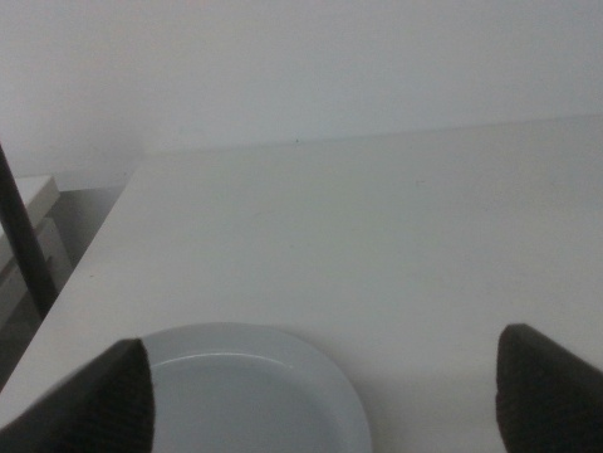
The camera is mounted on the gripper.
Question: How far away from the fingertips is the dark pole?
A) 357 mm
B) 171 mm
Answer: A

